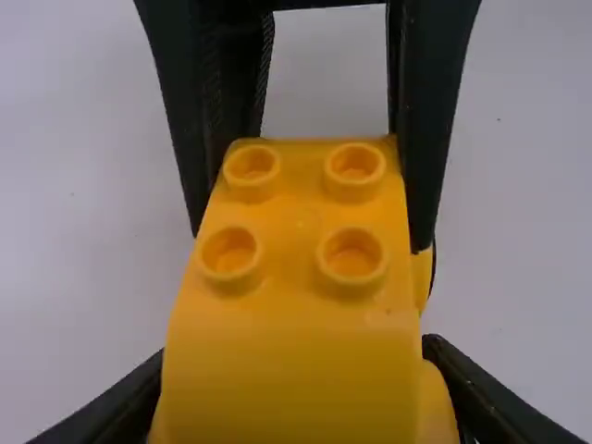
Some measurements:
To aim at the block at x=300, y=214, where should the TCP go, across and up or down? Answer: 0.1 cm left / 4.8 cm up.
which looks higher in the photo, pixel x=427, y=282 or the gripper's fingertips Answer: Pixel x=427, y=282.
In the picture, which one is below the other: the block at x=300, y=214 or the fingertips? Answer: The fingertips.
